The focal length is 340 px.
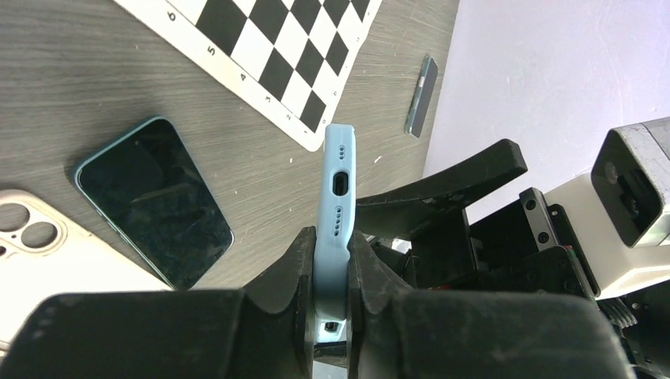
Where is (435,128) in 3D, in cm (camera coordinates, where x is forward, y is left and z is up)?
(83.1, -24.6, 15.2)

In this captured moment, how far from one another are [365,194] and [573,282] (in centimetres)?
43.3

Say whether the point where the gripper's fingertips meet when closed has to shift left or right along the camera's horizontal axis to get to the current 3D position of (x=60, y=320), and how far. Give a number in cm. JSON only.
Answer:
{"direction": "left", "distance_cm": 2.3}

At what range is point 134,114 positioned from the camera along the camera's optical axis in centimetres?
22.3

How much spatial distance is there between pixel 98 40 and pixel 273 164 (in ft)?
0.615

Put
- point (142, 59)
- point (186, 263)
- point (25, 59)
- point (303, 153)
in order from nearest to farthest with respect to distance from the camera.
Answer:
1. point (25, 59)
2. point (142, 59)
3. point (186, 263)
4. point (303, 153)

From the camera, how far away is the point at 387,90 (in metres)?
0.537

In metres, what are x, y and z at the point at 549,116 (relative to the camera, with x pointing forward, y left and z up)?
(0.701, -0.445, 0.154)

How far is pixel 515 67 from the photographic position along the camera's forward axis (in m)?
0.710

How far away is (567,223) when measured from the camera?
17.4 centimetres

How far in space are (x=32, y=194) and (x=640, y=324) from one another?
33.9 cm

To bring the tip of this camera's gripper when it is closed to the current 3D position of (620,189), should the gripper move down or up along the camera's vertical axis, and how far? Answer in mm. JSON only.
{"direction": "up", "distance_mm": 19}

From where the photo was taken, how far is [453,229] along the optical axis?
0.216m

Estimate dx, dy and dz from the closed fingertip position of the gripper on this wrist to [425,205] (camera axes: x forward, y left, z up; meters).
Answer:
(0.056, -0.058, 0.009)

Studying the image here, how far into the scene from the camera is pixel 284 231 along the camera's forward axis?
0.409 meters

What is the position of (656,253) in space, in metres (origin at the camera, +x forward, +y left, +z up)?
(0.146, -0.139, -0.027)

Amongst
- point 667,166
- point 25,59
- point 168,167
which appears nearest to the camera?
point 667,166

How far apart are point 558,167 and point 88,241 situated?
81.0cm

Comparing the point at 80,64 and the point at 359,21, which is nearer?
the point at 80,64

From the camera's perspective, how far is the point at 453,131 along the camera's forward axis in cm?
81.1

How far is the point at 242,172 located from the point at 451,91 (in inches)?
24.58

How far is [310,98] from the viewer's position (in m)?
0.376

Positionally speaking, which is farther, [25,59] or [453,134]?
[453,134]

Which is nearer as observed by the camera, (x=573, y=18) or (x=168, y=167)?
(x=168, y=167)

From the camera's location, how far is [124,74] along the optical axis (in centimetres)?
21.1

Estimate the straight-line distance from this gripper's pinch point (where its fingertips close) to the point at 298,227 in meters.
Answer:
0.286

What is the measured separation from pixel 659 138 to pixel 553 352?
0.503 feet
